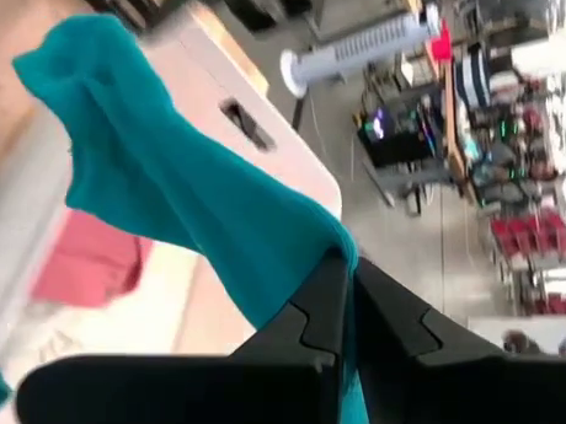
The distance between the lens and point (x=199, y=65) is 35.9 cm.
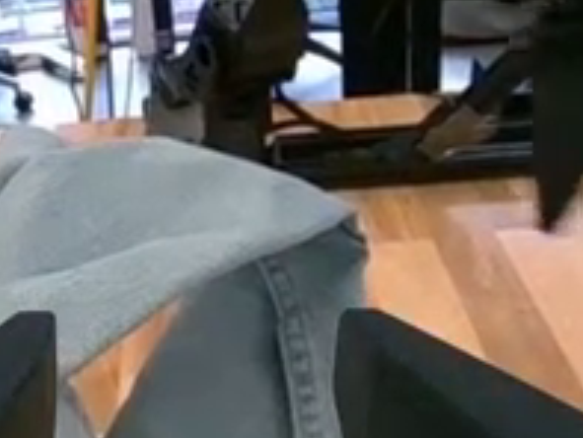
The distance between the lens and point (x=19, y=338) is 9.2 cm.
